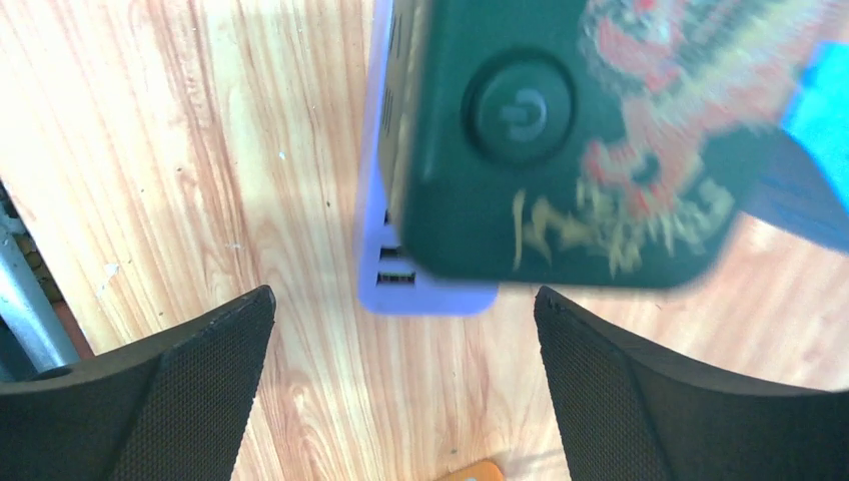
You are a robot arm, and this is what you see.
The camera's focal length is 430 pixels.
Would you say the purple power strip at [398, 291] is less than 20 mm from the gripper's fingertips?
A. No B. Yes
B.
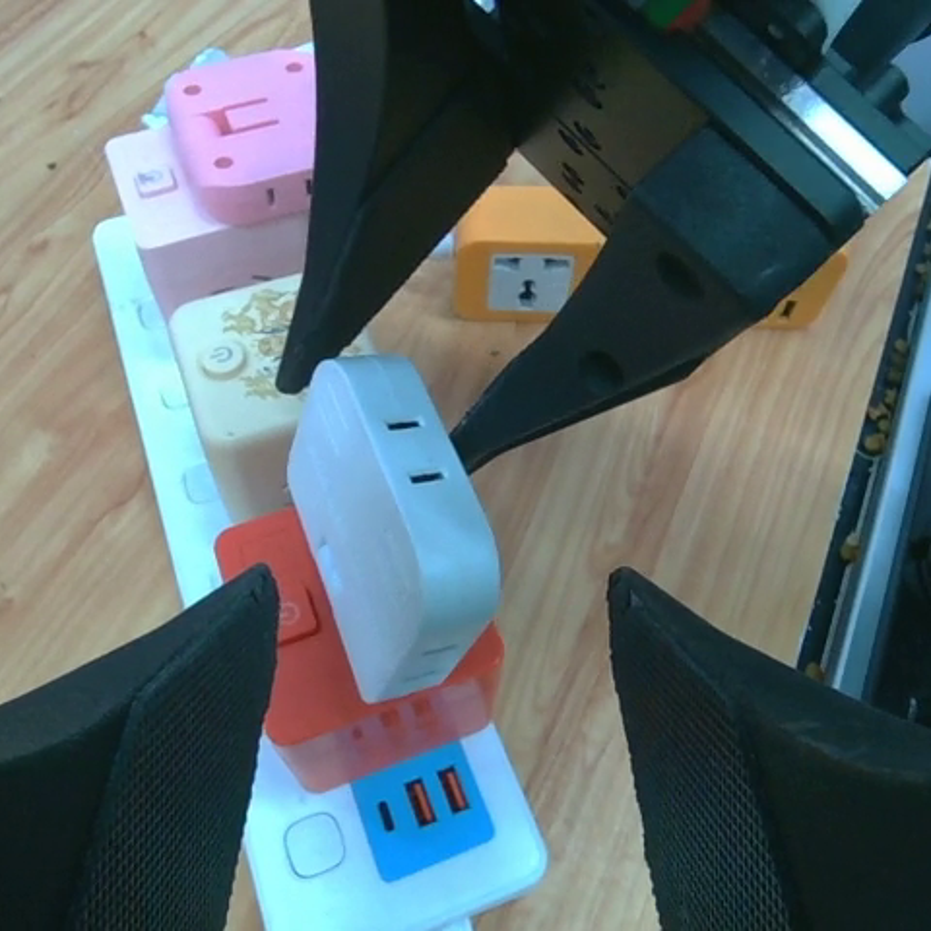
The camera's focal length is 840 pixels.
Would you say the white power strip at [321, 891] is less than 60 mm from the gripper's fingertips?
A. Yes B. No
B.
